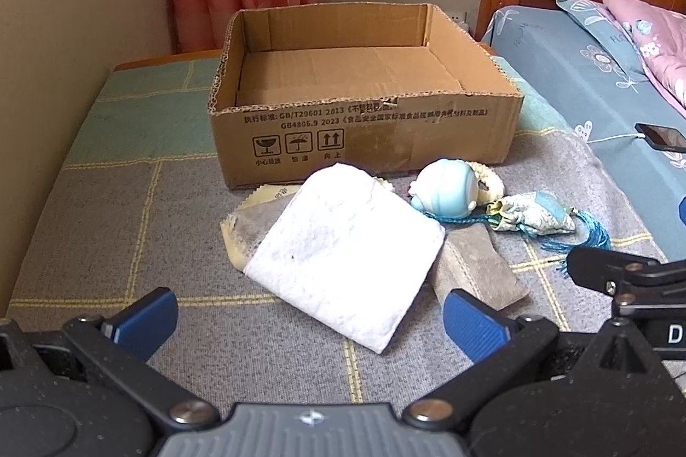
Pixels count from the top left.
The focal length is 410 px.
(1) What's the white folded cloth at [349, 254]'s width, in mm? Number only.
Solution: 102
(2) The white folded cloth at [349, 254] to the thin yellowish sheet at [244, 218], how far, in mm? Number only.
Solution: 75
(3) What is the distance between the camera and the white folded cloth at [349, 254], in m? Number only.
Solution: 0.262
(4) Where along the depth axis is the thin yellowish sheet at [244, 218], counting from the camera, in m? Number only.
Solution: 0.276
